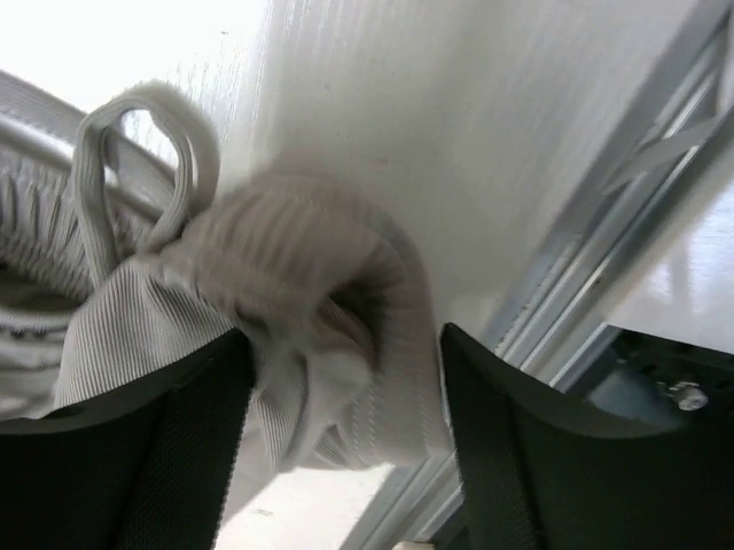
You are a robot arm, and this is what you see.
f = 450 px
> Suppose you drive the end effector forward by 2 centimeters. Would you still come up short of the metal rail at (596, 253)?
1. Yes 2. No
1. Yes
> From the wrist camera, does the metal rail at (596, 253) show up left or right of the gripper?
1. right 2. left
1. right
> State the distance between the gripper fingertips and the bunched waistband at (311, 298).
2.7 centimeters
